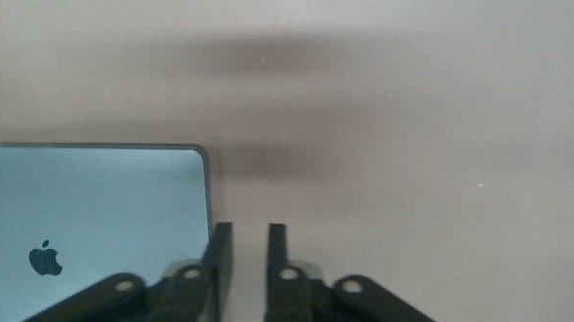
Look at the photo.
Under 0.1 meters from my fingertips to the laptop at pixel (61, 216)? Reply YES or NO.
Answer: NO.
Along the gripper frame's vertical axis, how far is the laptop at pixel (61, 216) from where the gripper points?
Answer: Down 0.052 meters.
